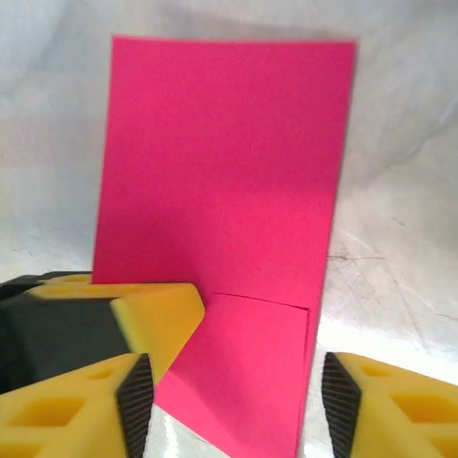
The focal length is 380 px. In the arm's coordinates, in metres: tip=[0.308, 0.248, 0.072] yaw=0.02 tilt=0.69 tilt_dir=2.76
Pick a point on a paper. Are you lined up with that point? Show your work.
Paper: at (226, 131)
Spot straight below the gripper: (335, 295)
Gap right in the picture ≈ -0.045 m
Gap up in the picture ≈ 0.062 m
Picture right, in the arm's axes = (cos(yaw), sin(yaw)) = (cos(0.02), sin(0.02)) = (1.000, 0.020)
Picture up, in the arm's axes = (-sin(yaw), cos(yaw)) = (-0.020, 1.000)
Move = gap right × picture right + gap up × picture up = -0.045 × (1.000, 0.020) + 0.062 × (-0.020, 1.000) = (-0.046, 0.061) m
Target = tip + move = (0.308, 0.248) + (-0.046, 0.061) = (0.262, 0.309) m
Distance to move = √((-0.046)² + 0.061²) = 0.076 m
Lined up (within 0.02 m)? 0.076 ≥ 0.02, so no
